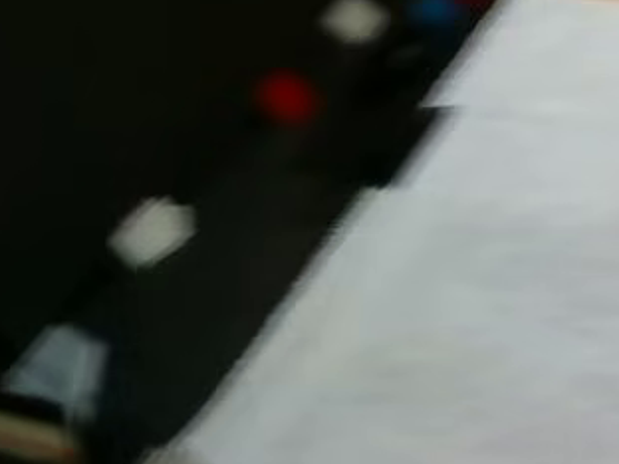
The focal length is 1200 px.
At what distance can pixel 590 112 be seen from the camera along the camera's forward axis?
742 mm

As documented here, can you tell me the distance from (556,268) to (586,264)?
1.7 cm

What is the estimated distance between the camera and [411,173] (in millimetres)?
791

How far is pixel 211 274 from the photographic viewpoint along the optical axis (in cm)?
116.3

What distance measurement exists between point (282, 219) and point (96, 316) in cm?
22.7

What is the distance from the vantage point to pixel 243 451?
2.326ft

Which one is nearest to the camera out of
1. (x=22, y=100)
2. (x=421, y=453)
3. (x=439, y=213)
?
(x=421, y=453)

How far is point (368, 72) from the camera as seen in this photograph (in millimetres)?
1246

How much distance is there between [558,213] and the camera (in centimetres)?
70.2

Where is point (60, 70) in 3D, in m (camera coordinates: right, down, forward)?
(-0.244, -0.159, 1.186)

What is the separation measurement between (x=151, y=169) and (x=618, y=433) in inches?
30.26

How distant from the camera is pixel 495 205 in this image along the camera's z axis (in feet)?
2.404

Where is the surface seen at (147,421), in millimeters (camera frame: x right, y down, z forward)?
(-145, 170, 1071)

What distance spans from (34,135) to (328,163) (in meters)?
0.293

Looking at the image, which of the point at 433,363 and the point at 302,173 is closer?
the point at 433,363

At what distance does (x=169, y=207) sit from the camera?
1.268 meters

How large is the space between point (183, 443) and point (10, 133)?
54.2cm

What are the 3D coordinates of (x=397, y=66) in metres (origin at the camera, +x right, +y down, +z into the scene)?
(0.087, -0.164, 1.226)

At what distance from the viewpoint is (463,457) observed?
62.5 centimetres

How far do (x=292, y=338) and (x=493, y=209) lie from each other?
0.472 feet

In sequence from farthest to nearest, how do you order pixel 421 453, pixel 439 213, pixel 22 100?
pixel 22 100, pixel 439 213, pixel 421 453

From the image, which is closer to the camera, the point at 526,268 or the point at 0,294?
the point at 526,268

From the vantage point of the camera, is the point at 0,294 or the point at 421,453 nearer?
the point at 421,453
